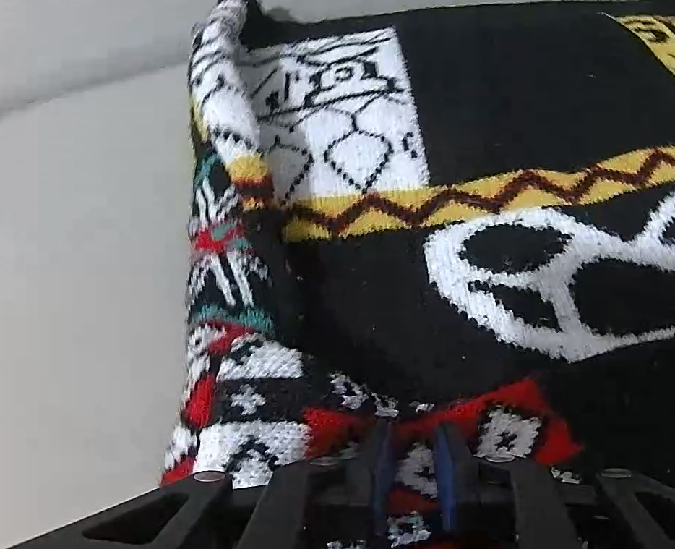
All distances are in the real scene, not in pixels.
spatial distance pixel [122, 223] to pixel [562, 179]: 213 mm.
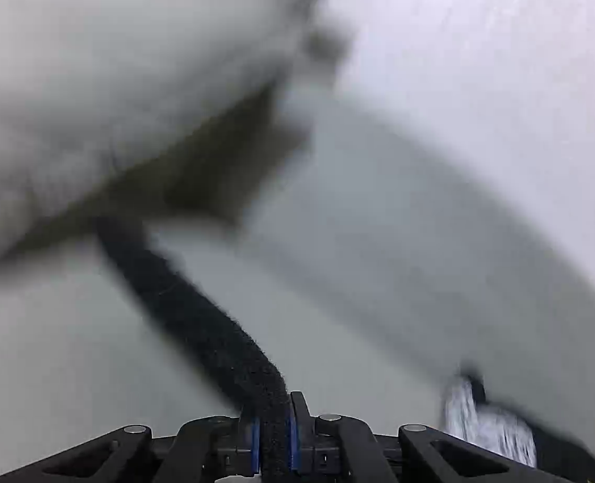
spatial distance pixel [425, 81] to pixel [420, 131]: 130 mm.
